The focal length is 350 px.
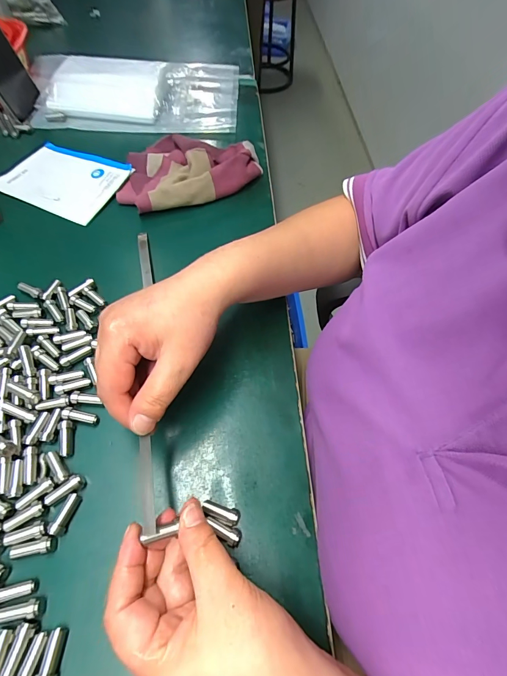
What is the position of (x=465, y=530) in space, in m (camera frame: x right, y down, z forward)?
(0.099, 0.089, 0.163)

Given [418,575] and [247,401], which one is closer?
[418,575]

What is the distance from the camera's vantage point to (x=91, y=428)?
28.4 centimetres

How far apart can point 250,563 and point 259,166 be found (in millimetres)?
428

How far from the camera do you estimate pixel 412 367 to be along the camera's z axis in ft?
0.673

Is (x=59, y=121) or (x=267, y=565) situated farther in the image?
(x=59, y=121)

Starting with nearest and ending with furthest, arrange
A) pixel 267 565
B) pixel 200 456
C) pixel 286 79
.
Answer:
pixel 267 565 < pixel 200 456 < pixel 286 79

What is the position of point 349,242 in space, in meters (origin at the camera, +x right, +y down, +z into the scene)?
(0.088, -0.087, 0.320)

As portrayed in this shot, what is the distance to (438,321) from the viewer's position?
19.9cm

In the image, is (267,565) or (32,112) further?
(32,112)

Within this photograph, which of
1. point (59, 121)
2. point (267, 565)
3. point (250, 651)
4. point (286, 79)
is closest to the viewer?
point (250, 651)

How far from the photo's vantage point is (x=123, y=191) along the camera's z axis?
0.427 meters

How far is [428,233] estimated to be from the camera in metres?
0.220

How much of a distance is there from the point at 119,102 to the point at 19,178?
0.191 m

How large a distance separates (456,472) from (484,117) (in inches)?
8.35

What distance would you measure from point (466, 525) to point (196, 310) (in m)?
0.185

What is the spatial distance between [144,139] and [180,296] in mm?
409

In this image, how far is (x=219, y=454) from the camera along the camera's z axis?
0.906 feet

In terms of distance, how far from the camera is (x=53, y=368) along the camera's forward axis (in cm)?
30.2

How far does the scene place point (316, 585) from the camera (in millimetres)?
234

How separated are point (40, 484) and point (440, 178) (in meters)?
0.345

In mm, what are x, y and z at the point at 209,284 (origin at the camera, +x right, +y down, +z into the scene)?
(-30, -37, 245)

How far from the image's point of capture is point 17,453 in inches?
10.40
